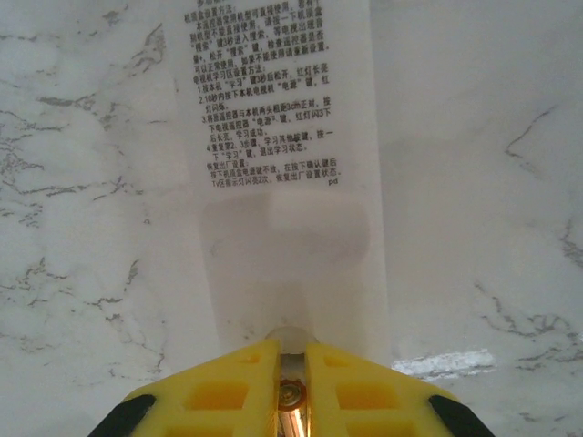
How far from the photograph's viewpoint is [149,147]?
110 mm

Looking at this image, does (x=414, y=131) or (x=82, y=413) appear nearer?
(x=414, y=131)

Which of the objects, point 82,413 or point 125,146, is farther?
point 82,413

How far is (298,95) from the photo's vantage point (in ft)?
0.281

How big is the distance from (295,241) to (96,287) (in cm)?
8.1

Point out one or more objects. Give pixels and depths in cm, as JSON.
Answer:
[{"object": "battery", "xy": [291, 399], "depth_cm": 9.2}]

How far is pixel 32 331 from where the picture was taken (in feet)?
0.465

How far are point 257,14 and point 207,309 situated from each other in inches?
3.51

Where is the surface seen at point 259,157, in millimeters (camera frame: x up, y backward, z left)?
(16, -91, 8)

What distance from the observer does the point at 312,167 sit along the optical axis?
3.51 inches

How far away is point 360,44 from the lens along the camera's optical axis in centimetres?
8.5

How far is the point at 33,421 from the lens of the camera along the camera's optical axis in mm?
155

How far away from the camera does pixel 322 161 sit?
0.291 feet

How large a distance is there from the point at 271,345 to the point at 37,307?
10.7cm

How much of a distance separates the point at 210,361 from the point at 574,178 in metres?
0.096

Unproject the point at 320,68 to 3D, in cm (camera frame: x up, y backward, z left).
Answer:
(3.6, -8.4, -0.7)

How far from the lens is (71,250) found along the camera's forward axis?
12.7cm
